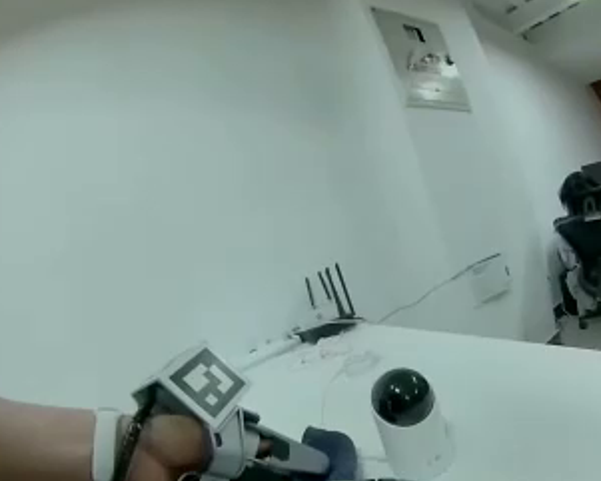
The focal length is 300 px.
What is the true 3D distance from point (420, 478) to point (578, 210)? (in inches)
Approx. 69.5 in
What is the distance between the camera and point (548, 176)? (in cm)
Approx. 197.3 cm
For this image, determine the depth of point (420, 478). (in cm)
Approx. 21.9 cm
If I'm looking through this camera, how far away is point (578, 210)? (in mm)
Approx. 1247 mm
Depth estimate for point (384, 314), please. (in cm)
Approx. 116.2 cm
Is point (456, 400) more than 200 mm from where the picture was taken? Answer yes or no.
Yes
